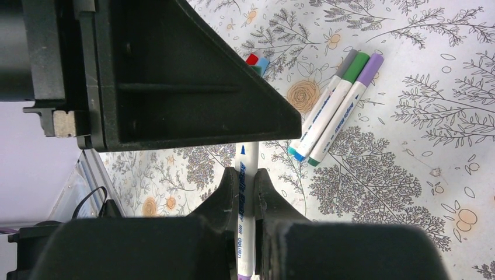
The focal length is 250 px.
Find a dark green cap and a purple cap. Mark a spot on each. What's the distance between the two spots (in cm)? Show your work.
Dark green cap: pixel (353, 72), depth ~ 24.4 cm
Purple cap: pixel (375, 61), depth ~ 23.6 cm
Difference in the image plane ~ 2.0 cm
Depth difference = 24.4 - 23.6 = 0.8 cm
Total distance = sqrt(difference in the image plane**2 + depth difference**2) = sqrt(2.0**2 + 0.8**2) = 2.2 cm
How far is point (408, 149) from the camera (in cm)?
21.5
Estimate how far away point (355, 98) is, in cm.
24.2
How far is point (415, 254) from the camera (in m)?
0.03
